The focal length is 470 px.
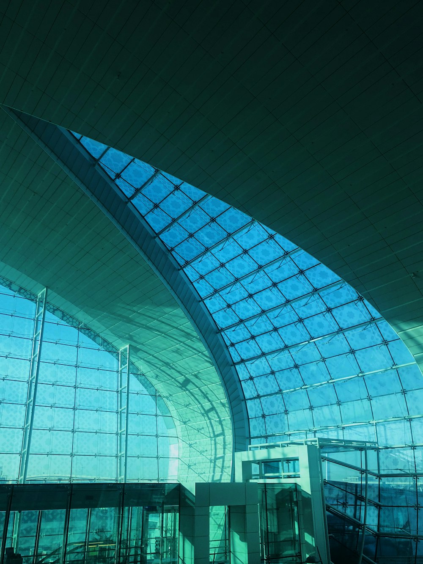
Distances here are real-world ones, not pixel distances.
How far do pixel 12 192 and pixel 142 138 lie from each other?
1113cm

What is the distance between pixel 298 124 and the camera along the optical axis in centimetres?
1503

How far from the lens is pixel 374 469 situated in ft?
92.5

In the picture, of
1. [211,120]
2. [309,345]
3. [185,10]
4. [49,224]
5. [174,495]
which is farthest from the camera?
[309,345]

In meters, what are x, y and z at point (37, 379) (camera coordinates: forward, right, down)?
(31.27, -11.56, 6.51)

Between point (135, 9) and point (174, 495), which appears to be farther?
point (174, 495)

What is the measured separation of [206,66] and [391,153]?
652 centimetres

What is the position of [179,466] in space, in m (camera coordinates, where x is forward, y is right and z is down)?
(38.62, -2.59, 15.21)

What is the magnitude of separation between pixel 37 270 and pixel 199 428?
59.7ft

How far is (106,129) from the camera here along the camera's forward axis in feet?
53.9

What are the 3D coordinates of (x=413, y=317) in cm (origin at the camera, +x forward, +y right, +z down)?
(2023, 870, 155)

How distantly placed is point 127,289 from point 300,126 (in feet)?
60.7

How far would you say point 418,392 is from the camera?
88.4 ft

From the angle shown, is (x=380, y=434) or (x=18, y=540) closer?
(x=18, y=540)

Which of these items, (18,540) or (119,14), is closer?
(119,14)

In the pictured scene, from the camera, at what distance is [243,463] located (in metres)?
25.9

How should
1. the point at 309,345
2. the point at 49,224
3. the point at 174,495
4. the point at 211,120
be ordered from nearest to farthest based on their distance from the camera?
the point at 211,120 → the point at 174,495 → the point at 49,224 → the point at 309,345

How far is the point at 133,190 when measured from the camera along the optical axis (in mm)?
25984

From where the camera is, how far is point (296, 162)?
53.4 ft

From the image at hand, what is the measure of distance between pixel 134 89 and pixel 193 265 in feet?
53.7

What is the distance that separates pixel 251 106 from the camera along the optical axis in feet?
48.5

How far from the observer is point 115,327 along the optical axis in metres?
35.3

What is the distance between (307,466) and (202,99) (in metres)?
17.0
